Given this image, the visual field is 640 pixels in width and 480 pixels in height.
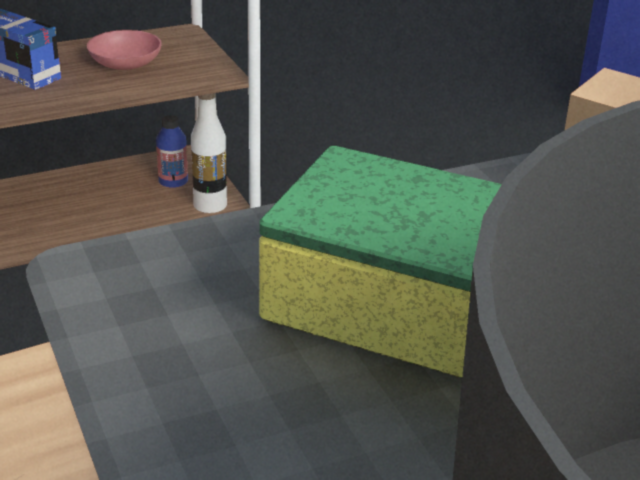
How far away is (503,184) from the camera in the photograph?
219mm

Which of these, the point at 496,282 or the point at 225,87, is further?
the point at 225,87

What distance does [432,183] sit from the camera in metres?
0.370

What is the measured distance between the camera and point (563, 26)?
2743mm

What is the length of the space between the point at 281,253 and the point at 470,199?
67 mm

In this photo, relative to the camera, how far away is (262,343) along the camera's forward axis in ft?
1.174

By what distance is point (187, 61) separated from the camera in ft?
6.090

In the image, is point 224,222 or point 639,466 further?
point 224,222

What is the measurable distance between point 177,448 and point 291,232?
0.077 metres

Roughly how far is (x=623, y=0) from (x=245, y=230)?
1.902 m

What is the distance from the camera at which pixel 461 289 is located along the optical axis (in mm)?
327

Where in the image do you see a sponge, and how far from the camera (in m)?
(375,256), 0.333 m

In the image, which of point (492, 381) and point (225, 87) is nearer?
point (492, 381)

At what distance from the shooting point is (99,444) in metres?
0.316

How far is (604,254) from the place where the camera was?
0.889 ft

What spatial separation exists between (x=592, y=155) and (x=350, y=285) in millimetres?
114

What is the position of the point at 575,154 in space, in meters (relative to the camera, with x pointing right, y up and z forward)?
(0.058, 0.019, 0.243)

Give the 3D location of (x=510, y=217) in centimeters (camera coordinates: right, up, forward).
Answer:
(3.9, 0.5, 22.0)
